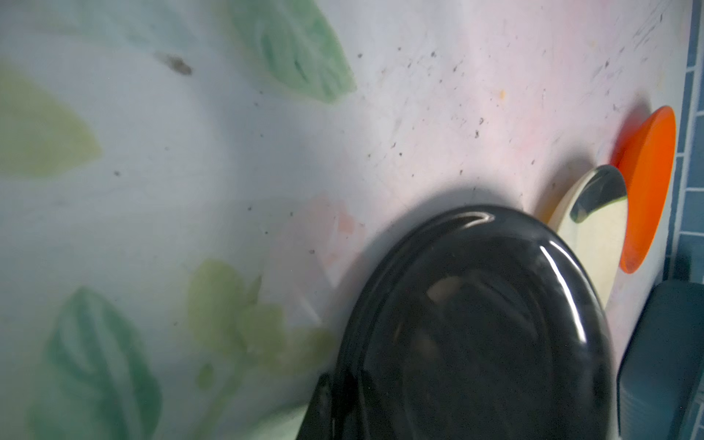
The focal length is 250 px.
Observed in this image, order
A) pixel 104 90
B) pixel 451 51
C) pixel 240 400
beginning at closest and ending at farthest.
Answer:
1. pixel 104 90
2. pixel 240 400
3. pixel 451 51

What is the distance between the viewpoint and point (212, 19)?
60 millimetres

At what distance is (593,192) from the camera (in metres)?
0.188

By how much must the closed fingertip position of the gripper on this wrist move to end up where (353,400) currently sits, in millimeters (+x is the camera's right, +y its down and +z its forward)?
(5, 4, -4)

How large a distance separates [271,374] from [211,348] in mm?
22

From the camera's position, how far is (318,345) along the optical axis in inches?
3.55

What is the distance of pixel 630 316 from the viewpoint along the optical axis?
0.368 m

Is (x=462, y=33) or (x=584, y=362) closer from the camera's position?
(x=462, y=33)

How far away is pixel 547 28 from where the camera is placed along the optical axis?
0.133 m

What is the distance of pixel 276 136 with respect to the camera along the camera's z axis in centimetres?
7.3

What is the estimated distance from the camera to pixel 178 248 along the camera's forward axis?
0.064 m

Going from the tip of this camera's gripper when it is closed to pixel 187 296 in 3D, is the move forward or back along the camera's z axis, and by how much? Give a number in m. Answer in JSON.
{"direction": "back", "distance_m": 0.027}

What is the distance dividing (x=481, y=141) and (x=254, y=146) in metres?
0.108

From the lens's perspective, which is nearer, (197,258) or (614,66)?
(197,258)

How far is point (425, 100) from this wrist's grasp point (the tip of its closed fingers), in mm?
109

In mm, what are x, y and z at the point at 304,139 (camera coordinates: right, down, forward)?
(-12, -29, 77)

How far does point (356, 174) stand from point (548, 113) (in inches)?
5.62

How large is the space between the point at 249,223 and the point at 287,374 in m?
0.050

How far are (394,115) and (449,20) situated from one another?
4.5 cm

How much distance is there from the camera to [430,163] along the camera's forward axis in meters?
0.105

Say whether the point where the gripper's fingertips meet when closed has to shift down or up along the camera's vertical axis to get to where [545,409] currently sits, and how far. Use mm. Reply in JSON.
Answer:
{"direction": "down", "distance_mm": 46}

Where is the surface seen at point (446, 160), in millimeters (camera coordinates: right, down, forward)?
(46, -33, 110)

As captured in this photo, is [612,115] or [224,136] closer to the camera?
[224,136]

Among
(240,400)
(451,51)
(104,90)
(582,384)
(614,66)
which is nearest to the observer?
(104,90)

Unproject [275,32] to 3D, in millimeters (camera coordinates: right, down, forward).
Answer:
(-18, -54, 68)

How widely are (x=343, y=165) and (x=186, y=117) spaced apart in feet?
0.150

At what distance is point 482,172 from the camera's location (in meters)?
0.125
